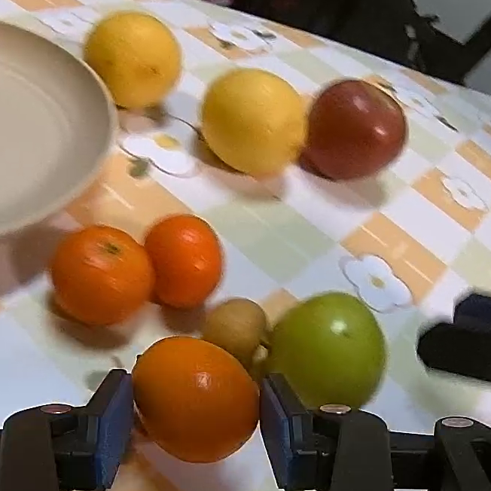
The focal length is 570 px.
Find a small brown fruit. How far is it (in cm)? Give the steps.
Pixel: (234, 326)
Edges: (211, 308), (261, 343)
Size in pixels = √((261 - 211)² + (343 - 308)²) = 61 px
Actual size ≈ 2.3 cm
Distance = focal length × actual size / size in pixels = 570 × 2.3 / 61 = 21.5 cm
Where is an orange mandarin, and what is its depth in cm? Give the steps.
Pixel: (196, 397)
Edges: (195, 338), (195, 463)
Size in pixels = 463 - 338 = 125 px
Actual size ≈ 3.6 cm
Distance = focal length × actual size / size in pixels = 570 × 3.6 / 125 = 16.4 cm
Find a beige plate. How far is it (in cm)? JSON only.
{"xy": [24, 163], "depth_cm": 25.6}
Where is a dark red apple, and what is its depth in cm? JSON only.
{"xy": [355, 129], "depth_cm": 30.9}
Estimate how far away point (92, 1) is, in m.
0.428
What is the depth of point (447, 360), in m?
0.167
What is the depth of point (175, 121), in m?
0.332
